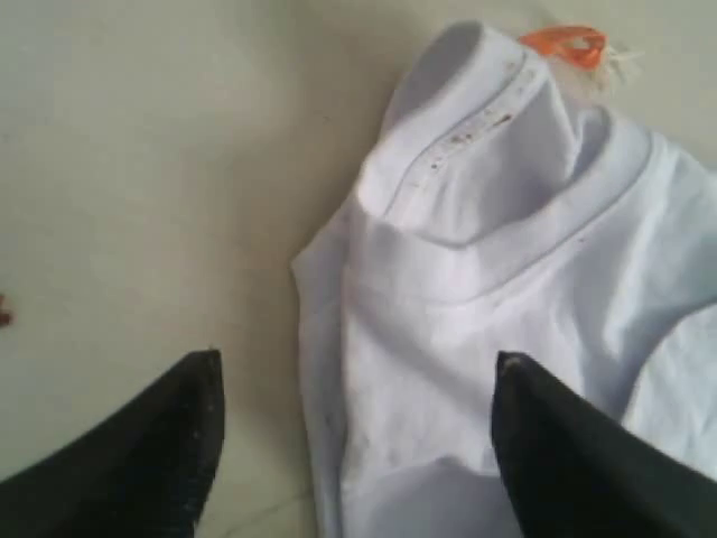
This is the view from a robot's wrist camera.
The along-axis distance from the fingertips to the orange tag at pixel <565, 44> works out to 123 mm.
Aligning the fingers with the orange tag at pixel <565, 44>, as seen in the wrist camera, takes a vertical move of 69 mm up.
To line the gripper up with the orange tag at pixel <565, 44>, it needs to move 77 mm right.
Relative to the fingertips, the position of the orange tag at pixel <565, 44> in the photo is higher.
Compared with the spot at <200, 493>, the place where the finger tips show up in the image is higher.
